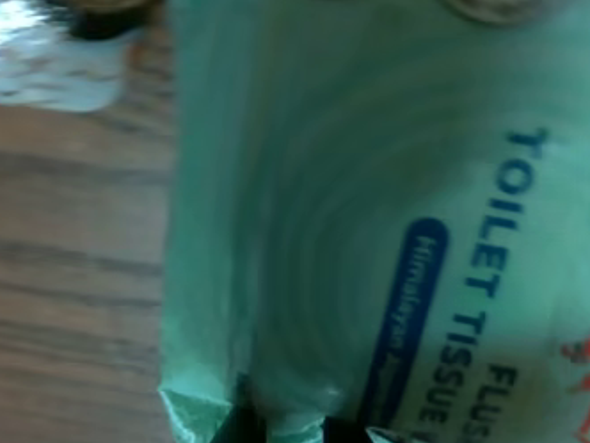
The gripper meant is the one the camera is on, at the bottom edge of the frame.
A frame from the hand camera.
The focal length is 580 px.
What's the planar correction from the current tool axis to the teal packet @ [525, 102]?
right: 2.9 cm, up: 5.4 cm
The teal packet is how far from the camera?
7.6 cm
